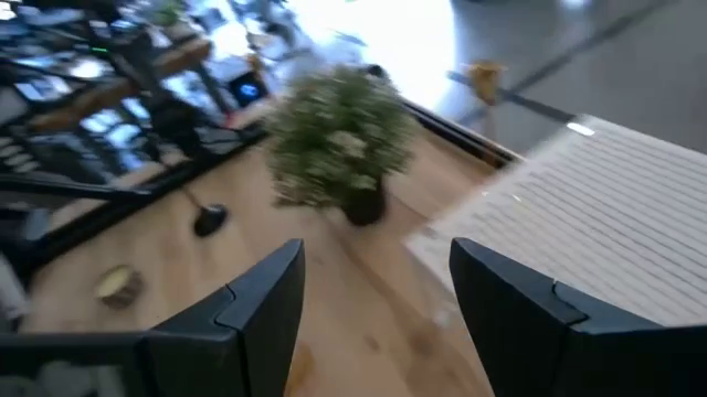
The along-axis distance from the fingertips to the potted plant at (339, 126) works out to 27.4 centimetres.
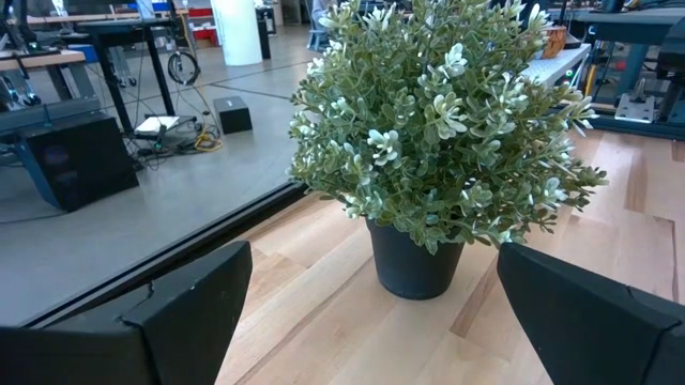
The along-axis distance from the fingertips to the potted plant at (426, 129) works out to 8.5 centimetres.
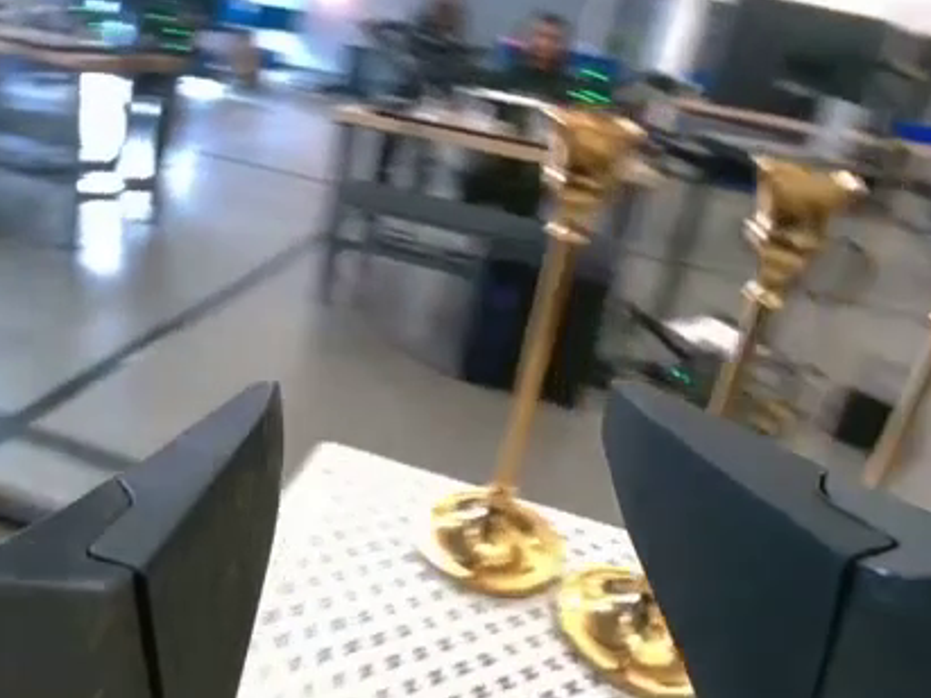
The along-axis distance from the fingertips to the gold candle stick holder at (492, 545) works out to 16.9 centimetres.
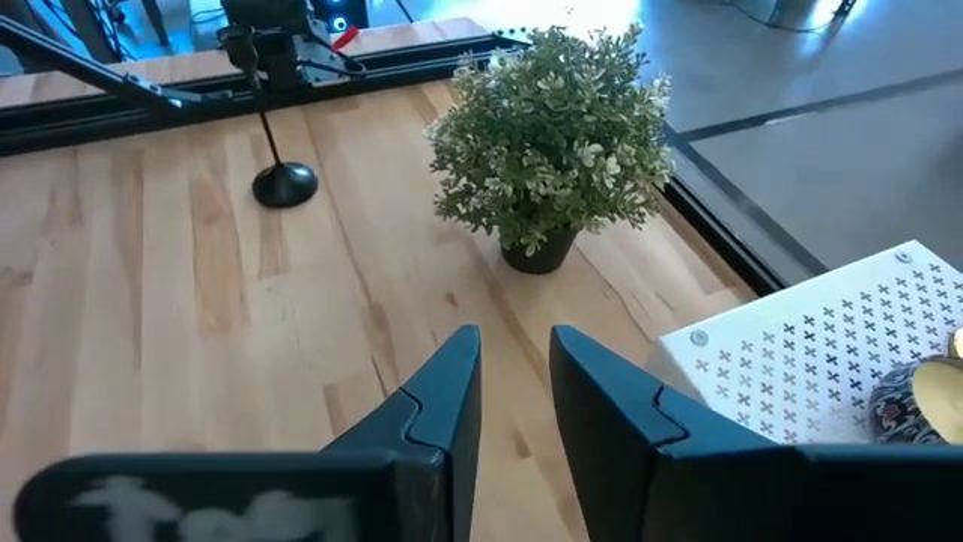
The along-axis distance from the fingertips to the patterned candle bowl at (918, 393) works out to 9.0 centimetres.
